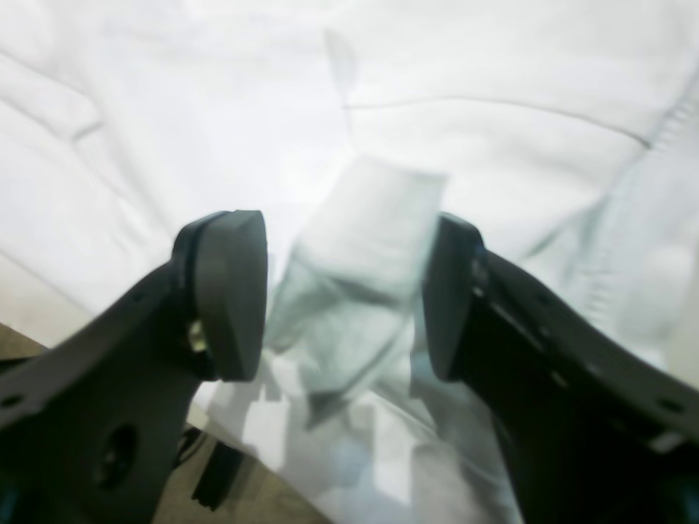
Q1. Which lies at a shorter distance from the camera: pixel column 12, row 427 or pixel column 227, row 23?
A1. Pixel column 12, row 427

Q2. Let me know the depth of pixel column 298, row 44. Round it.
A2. 18 centimeters

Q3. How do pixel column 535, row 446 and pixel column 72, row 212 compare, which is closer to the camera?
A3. Pixel column 535, row 446

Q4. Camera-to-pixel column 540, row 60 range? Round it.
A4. 16 centimeters

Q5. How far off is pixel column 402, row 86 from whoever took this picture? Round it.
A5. 17 centimeters

